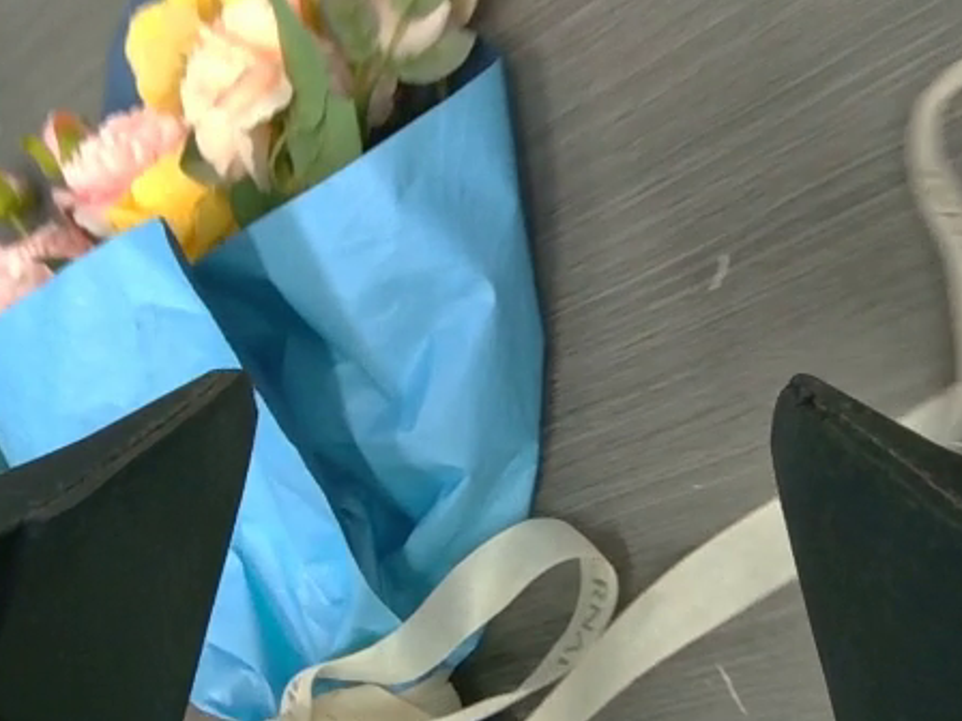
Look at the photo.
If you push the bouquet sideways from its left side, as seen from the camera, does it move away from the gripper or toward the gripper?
toward the gripper
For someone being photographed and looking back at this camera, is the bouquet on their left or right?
right
